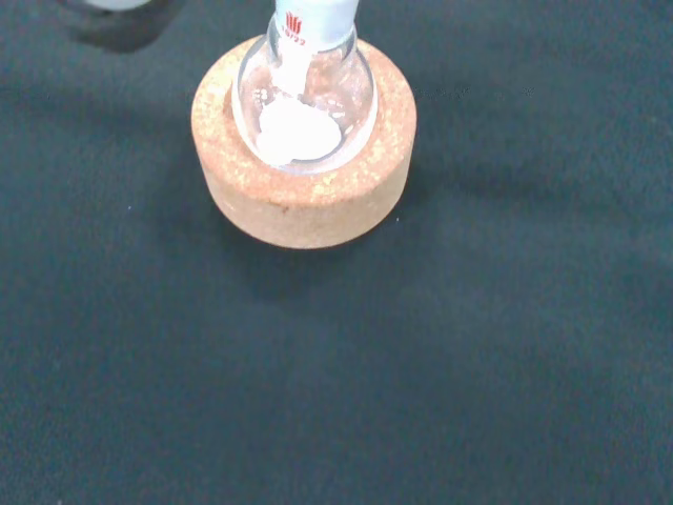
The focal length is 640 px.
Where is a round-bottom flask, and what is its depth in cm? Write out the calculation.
Position in the image: (305, 104)
Opposite edges: (232, 87), (374, 87)
Size in pixels = 374 − 232 = 142 px
True size ≈ 4.8 cm
Depth = focal length × true size / size in pixels = 640 × 4.8 / 142 = 21.6 cm
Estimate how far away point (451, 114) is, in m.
0.265
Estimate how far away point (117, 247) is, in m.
0.231
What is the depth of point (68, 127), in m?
0.254
